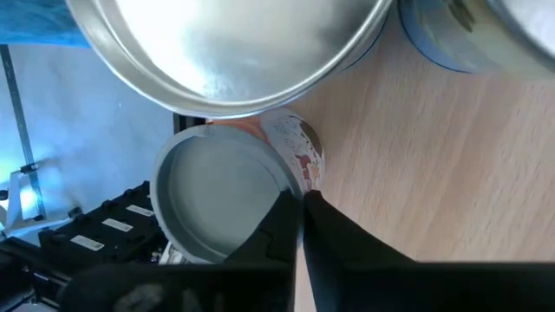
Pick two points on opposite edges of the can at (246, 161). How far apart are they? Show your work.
True size ≈ 8.2 cm
Edges: (161, 226), (302, 119)
Size in pixels = √((302 − 161)² + (226 − 119)²) = 177 px
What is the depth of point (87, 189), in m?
1.508
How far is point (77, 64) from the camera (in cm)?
124.5
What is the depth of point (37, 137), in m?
1.506
